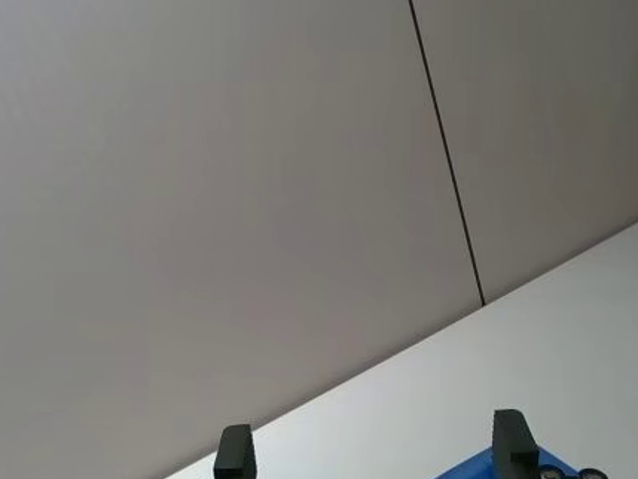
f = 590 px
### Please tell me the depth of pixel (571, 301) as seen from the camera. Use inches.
23.7 inches.

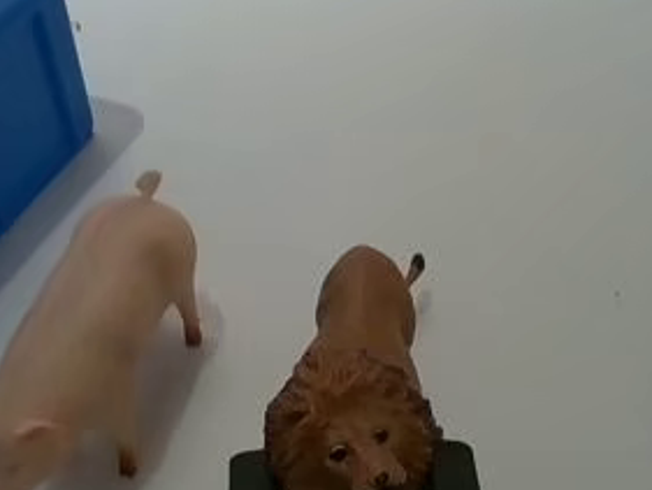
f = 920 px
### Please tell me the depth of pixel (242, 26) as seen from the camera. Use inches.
15.5 inches.

